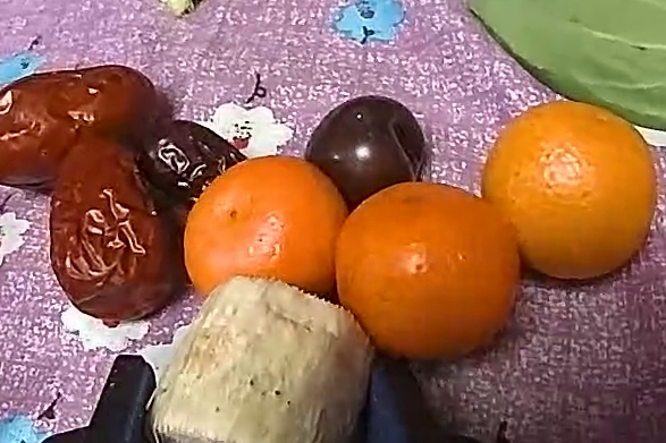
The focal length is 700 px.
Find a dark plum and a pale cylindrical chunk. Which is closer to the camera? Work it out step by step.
Dark plum: at (368, 151), depth ≈ 14.0 cm
Pale cylindrical chunk: at (262, 389), depth ≈ 10.2 cm
Compare the depths: 10.2 < 14.0
Closer: pale cylindrical chunk
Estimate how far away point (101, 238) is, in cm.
14.2
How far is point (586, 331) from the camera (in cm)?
12.3
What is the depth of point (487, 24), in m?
0.178
